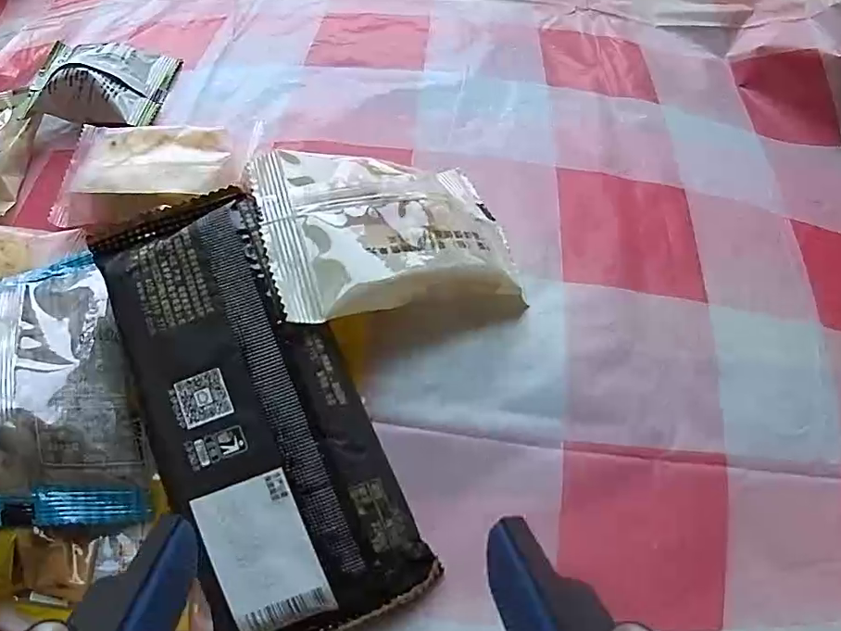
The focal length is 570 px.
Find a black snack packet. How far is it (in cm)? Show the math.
Position in the image: (269, 459)
Edge pixels: (155, 458), (351, 381)
Apparent span = √((351 − 155)² + (458 − 381)²) = 211 px
Physical span ≈ 5.6 cm
Depth = focal length × physical span ÷ apparent span = 570 × 5.6 ÷ 211 = 15.1 cm
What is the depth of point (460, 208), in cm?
18.0
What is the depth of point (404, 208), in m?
0.169
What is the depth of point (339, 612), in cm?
13.3
